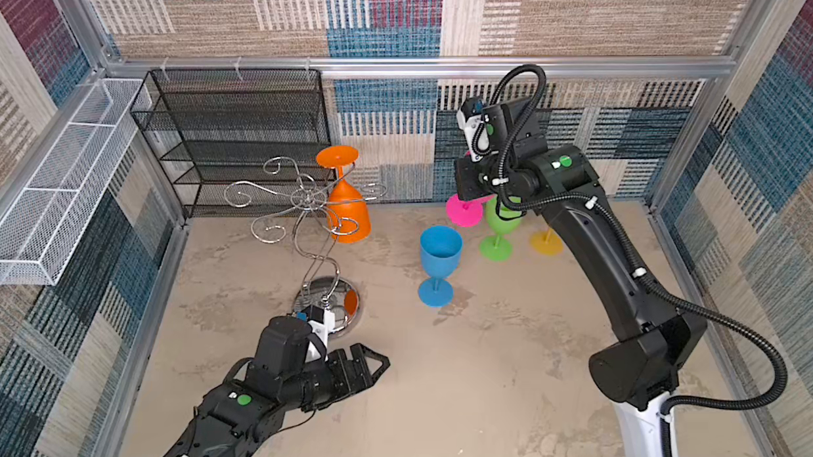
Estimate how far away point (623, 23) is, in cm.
94.3
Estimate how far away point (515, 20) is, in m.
0.93
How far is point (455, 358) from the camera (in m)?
0.97
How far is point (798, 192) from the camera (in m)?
0.84
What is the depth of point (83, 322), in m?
0.89
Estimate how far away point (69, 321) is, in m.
0.85
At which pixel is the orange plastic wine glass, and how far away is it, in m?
(349, 217), 0.936 m
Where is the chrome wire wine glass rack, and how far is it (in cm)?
(310, 203), 79.7 cm
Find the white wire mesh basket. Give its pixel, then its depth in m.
(38, 238), 0.718 m
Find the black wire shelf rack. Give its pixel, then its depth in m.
(226, 142), 1.122 m
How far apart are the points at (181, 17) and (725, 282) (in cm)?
118.6
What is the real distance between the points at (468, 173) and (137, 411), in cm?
74.3
